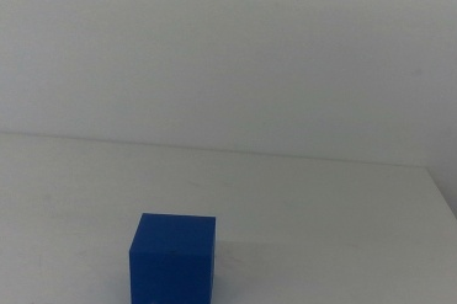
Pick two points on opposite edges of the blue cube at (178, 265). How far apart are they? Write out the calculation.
Physical size ≈ 5.3 cm
Opposite edges: (130, 263), (212, 267)
Size in the image = √((212 - 130)² + (267 - 263)²) = 82 px
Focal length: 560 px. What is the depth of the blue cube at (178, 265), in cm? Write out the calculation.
Depth = focal length · physical size / size in the image = 560 · 5.3 / 82 = 36.2 cm
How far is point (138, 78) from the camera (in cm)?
60.8
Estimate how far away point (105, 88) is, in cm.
61.3
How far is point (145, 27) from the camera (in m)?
0.585
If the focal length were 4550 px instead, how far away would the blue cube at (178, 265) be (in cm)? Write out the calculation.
Depth = focal length · physical size / size in the image = 4550 · 5.3 / 82 = 294.1 cm
